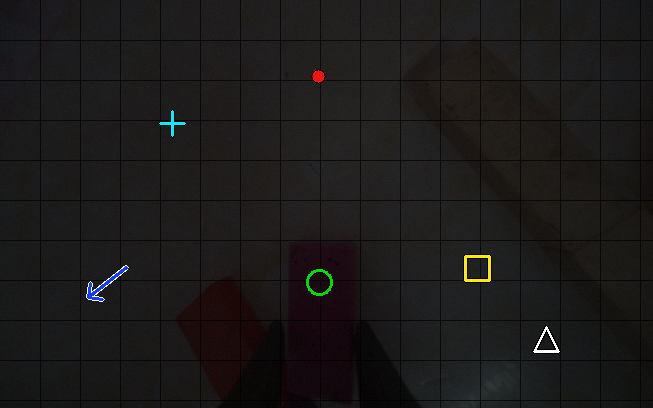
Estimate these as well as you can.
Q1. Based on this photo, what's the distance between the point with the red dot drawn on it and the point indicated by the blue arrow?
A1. 0.196 m

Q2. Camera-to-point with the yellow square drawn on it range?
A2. 0.096 m

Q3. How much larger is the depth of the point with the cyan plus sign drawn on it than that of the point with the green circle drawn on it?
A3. 0.040 m

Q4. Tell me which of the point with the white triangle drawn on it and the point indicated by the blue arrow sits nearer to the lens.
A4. the point with the white triangle drawn on it

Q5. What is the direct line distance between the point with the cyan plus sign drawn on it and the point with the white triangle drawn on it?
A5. 0.206 m

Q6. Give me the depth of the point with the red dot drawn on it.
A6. 0.116 m

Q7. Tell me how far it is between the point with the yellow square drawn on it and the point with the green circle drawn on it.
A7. 0.066 m

